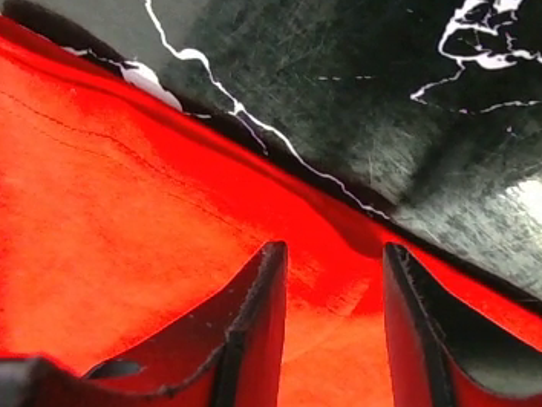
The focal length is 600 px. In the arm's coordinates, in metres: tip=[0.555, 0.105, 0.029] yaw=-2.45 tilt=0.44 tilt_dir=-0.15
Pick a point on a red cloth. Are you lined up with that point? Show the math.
Red cloth: pixel (111, 211)
Where the gripper would land: (348, 227)
Gap right in the image ~ -0.074 m
Gap up in the image ~ -0.006 m (measured parallel to the ground, though from here the point appears above the landing spot)
Image right, in the arm's axes = (cos(yaw), sin(yaw)) = (cos(-2.45), sin(-2.45)) = (-0.770, -0.638)
Image up, in the arm's axes = (-sin(yaw), cos(yaw)) = (0.638, -0.770)
Move = gap right * image right + gap up * image up = -0.074 * (-0.770, -0.638) + (-0.006) * (0.638, -0.770) = (0.053, 0.052) m
New position = tip + move = (0.555, 0.105) + (0.053, 0.052) = (0.608, 0.157) m
Length of the move = sqrt(0.053**2 + 0.052**2) = 0.074 m
Lined up (within 0.02 m)? 0.074 >= 0.02, so no
